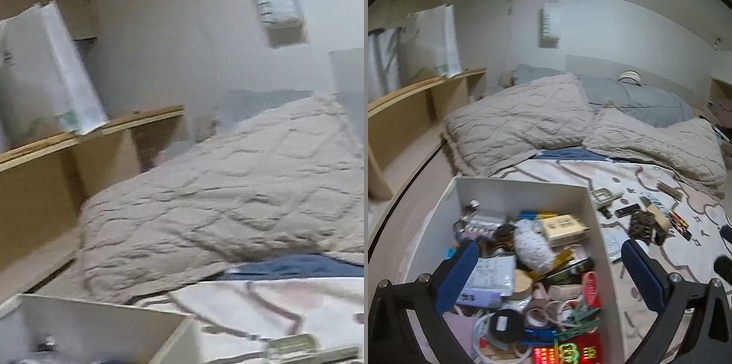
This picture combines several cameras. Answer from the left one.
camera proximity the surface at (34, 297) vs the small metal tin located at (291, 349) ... The small metal tin located at (291, 349)
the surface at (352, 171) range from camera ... 740 mm
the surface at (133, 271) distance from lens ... 619 mm
